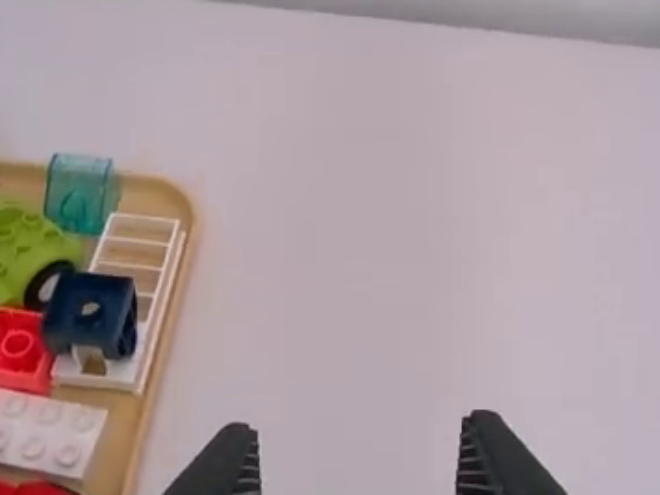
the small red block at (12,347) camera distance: 13.1 inches
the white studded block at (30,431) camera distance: 12.7 inches
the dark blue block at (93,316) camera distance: 12.4 inches
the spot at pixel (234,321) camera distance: 14.8 inches
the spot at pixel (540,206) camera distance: 17.1 inches
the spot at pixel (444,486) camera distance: 13.1 inches
